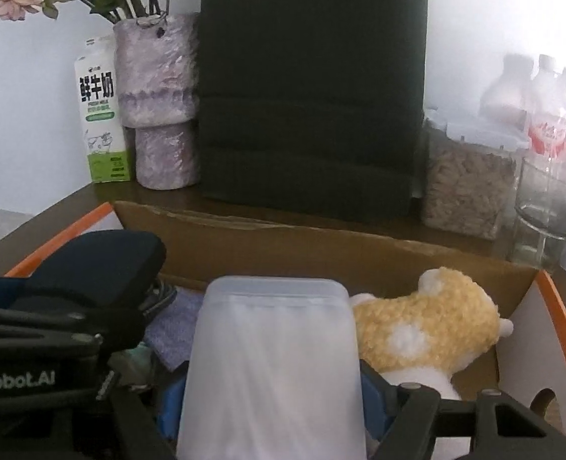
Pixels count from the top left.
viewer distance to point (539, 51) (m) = 0.35
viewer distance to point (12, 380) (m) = 0.07
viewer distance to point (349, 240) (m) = 0.24
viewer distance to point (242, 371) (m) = 0.11
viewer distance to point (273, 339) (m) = 0.12
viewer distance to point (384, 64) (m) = 0.34
